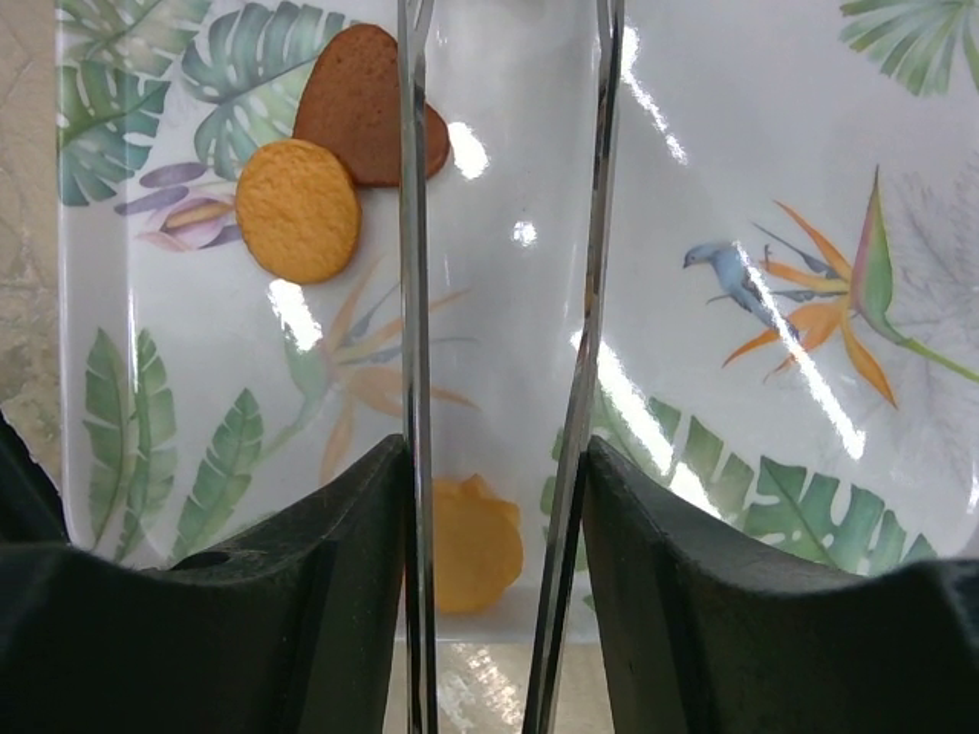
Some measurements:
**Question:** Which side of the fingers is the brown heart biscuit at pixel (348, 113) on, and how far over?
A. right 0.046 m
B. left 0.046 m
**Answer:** B

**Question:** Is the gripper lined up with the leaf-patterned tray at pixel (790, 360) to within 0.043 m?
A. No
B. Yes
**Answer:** A

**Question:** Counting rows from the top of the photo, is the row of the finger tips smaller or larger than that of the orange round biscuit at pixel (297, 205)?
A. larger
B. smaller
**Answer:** A

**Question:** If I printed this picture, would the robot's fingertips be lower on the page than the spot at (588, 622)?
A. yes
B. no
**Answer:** B

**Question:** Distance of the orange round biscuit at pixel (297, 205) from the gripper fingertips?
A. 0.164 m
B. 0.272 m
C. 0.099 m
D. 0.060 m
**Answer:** C

